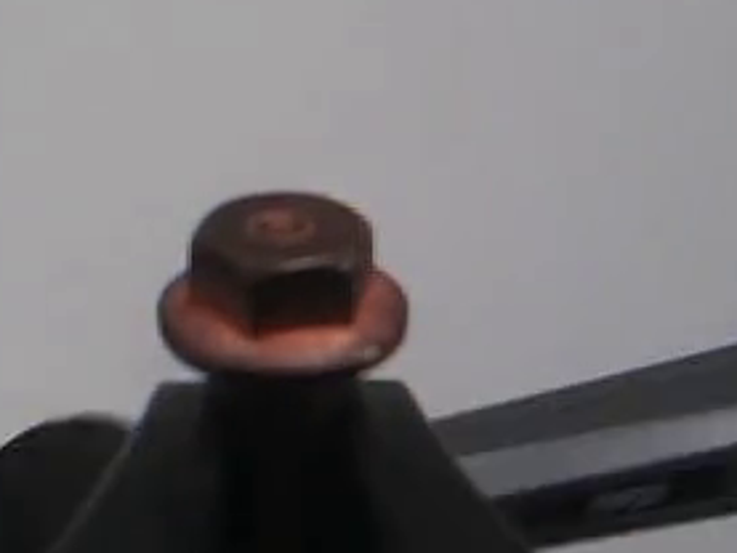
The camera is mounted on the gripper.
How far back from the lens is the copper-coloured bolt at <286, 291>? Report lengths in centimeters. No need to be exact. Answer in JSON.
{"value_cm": 10}

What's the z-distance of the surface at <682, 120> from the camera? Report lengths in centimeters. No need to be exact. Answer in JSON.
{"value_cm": 77}

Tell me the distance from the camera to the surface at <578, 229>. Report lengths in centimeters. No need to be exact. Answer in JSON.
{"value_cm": 78}

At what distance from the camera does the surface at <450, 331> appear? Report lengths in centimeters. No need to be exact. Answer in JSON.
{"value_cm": 78}

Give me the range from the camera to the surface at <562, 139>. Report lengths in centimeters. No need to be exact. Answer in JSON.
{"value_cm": 77}

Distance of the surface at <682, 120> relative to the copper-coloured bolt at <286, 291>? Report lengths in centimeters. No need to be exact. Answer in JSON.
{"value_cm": 70}

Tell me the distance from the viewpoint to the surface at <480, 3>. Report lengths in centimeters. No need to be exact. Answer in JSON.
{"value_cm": 76}

